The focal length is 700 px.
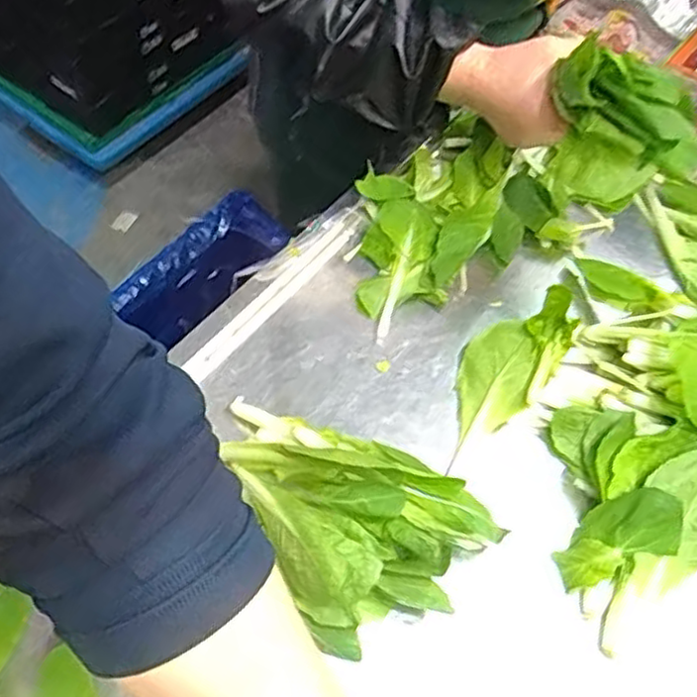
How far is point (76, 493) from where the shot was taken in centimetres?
24.5

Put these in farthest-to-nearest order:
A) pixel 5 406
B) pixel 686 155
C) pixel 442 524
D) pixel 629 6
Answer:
1. pixel 629 6
2. pixel 686 155
3. pixel 442 524
4. pixel 5 406

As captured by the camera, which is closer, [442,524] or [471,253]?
[442,524]

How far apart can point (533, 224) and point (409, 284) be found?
0.448ft

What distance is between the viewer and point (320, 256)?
64.2cm

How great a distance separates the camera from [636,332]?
58.8 cm

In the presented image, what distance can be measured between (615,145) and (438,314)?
0.638 feet

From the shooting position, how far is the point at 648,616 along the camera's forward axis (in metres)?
0.490

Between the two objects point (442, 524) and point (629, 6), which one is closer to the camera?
point (442, 524)

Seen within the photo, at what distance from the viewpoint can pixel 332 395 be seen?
57.2 cm

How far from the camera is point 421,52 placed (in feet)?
1.843

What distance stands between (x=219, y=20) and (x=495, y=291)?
4.072 ft

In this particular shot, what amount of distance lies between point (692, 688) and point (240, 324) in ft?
1.398

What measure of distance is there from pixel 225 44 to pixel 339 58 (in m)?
1.149

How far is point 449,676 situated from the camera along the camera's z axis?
49.4 centimetres

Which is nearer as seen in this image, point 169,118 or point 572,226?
point 572,226

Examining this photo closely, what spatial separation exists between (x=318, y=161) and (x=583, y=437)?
1.470 ft

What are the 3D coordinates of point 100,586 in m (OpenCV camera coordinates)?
(-0.095, 0.091, 0.264)

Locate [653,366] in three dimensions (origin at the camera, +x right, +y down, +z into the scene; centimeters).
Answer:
(23.6, 1.4, 55.6)

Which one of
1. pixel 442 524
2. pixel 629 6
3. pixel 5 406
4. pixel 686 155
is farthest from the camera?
pixel 629 6

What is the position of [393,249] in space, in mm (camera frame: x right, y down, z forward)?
(40, -89, 640)

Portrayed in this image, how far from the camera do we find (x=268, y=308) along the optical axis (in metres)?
0.621

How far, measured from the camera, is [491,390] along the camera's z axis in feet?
1.874
